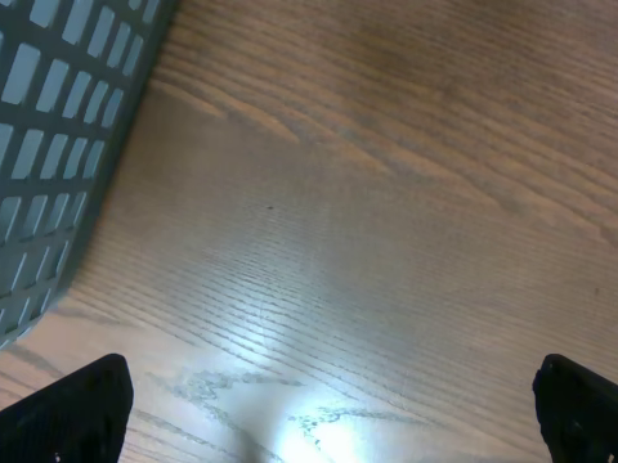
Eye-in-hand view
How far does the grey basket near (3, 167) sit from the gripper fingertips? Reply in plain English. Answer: The Euclidean distance from the gripper fingertips to the grey basket near (3, 167) is 0.187 metres.
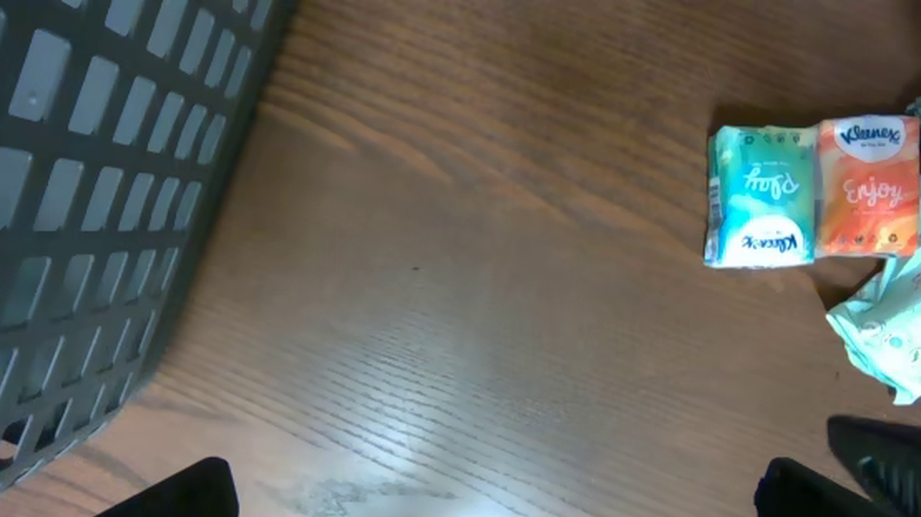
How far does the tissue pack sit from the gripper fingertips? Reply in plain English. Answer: The Euclidean distance from the gripper fingertips to the tissue pack is 0.269 metres.
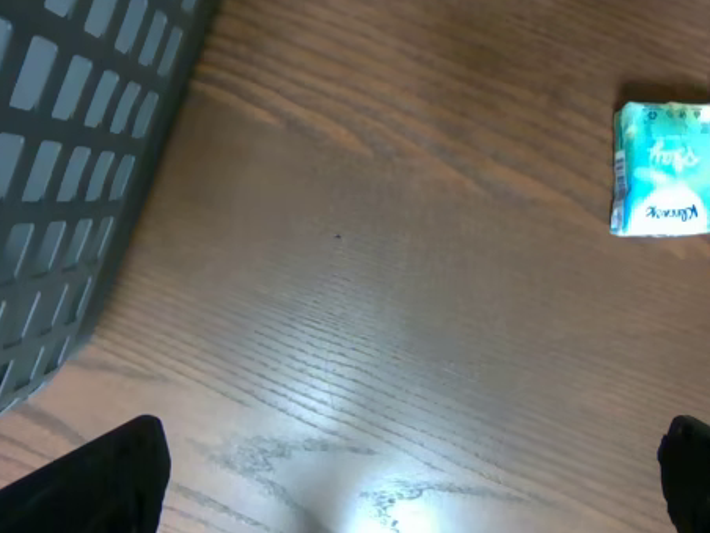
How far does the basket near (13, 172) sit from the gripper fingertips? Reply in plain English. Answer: The Euclidean distance from the gripper fingertips to the basket near (13, 172) is 0.187 metres.
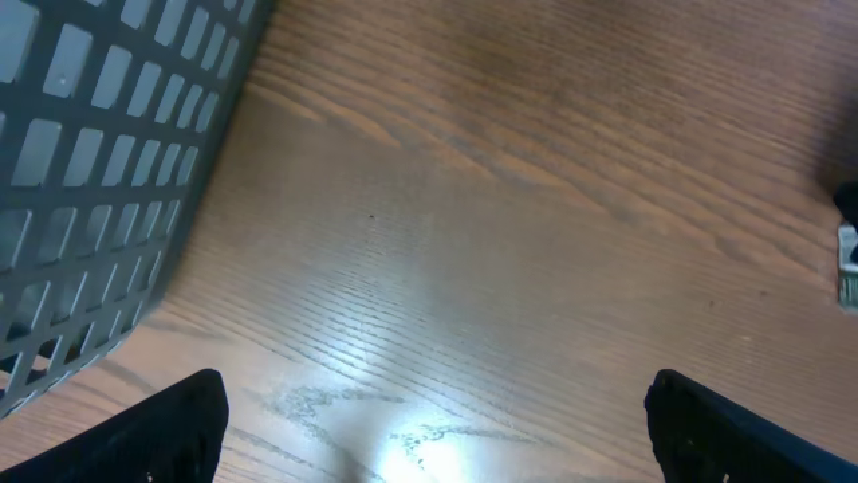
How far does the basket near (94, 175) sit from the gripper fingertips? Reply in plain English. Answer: The Euclidean distance from the gripper fingertips to the basket near (94, 175) is 0.192 metres.
